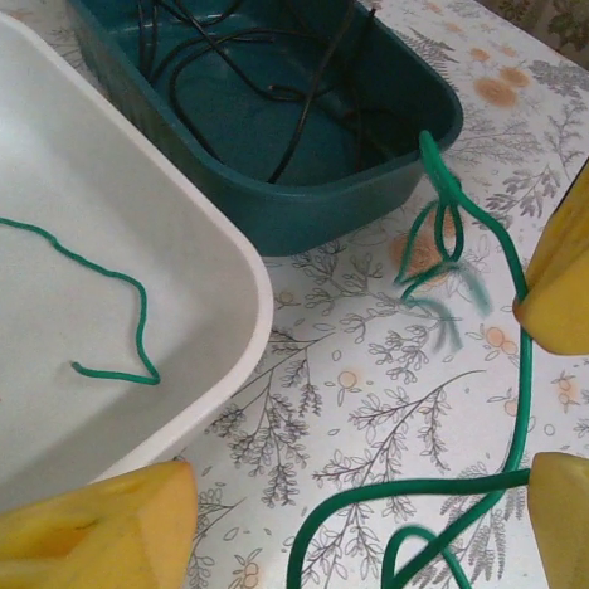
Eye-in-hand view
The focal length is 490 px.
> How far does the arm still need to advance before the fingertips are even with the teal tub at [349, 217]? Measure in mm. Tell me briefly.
About 186 millimetres.
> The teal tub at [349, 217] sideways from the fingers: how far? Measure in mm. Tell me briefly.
Close to 4 millimetres to the left.
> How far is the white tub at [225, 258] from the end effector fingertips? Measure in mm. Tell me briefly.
129 millimetres, roughly.
